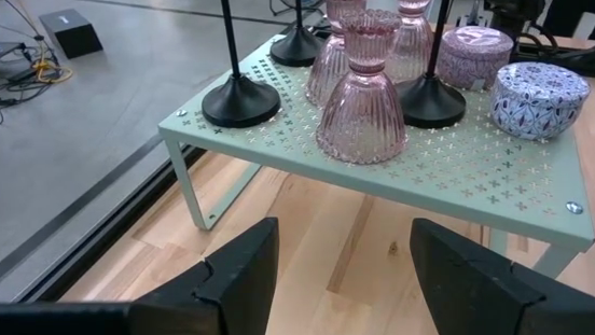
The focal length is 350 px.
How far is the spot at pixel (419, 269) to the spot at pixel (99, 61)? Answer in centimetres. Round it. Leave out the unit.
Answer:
326
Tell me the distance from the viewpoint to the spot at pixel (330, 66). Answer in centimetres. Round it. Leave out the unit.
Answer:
30
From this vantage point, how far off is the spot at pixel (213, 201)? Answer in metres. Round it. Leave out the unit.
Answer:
0.41
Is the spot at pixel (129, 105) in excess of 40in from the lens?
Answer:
yes
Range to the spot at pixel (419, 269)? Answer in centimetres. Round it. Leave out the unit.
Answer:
10
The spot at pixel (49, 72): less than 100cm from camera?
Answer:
no
